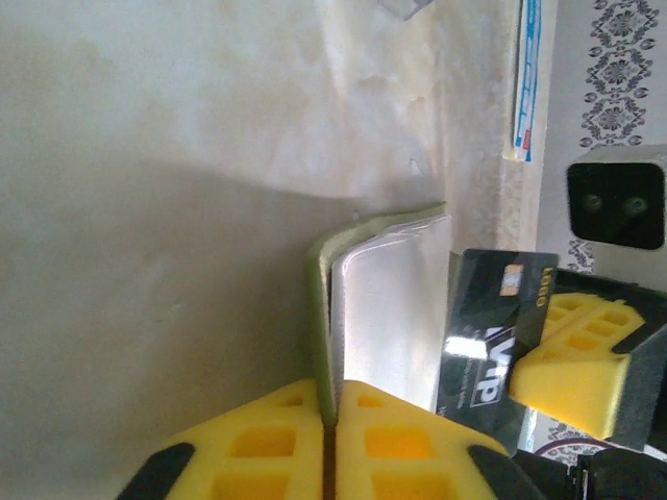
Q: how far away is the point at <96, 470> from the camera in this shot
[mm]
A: 71 mm
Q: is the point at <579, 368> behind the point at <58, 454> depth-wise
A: yes
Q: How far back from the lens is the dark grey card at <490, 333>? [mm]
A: 146 mm
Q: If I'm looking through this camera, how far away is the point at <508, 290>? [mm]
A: 145 mm
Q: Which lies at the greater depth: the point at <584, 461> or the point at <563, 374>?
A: the point at <584, 461>
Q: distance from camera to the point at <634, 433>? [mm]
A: 156 mm
